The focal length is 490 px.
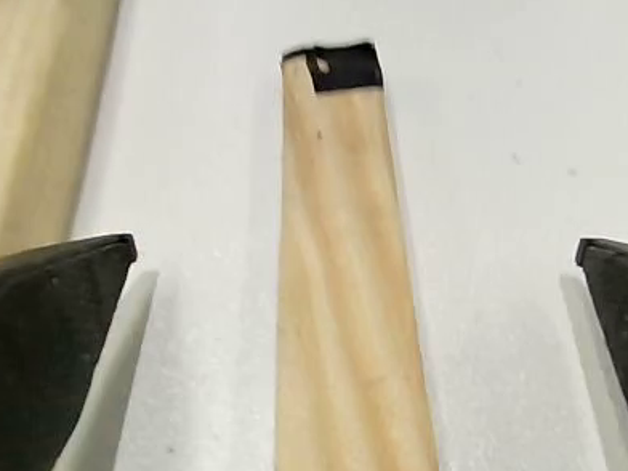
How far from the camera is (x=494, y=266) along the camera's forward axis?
11.2cm

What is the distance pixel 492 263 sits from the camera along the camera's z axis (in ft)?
0.369

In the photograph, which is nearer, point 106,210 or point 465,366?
point 465,366

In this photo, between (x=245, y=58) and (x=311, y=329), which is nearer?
(x=311, y=329)

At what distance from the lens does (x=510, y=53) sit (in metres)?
0.140

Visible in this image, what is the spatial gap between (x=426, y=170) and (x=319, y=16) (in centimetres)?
6.8

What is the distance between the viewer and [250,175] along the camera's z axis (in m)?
0.127

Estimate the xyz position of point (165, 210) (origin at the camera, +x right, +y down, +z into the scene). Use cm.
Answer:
(-3.7, -0.6, 12.8)

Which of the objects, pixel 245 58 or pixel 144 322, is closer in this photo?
pixel 144 322

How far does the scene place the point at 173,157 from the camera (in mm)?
132

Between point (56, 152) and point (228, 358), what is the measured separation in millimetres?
66

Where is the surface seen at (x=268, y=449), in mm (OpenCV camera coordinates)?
(-9, 42, 99)

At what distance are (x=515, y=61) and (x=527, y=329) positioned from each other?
8.1cm

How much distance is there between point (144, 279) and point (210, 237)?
0.059ft

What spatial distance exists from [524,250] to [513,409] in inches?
1.45

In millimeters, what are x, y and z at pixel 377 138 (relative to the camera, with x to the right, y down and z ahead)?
(15, -23, 115)

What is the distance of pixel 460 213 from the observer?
0.381 feet

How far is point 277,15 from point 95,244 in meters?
0.101

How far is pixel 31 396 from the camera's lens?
0.075 metres

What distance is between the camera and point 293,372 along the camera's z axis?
9.3cm

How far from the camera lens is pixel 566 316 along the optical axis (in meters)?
0.105
